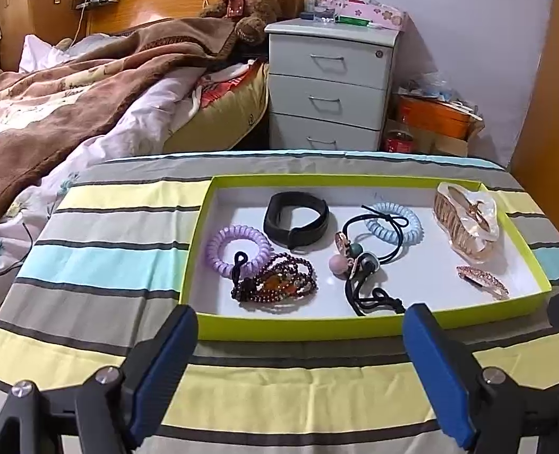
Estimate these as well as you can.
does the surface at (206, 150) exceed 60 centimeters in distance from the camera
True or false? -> true
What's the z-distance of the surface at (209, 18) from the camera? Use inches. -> Close to 39.2 inches.
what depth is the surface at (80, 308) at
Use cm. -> About 22.0 centimeters.
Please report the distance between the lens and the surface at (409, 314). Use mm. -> Approximately 107 millimeters.
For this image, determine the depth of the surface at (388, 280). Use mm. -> Its depth is about 244 millimeters.
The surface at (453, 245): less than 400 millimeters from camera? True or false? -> true
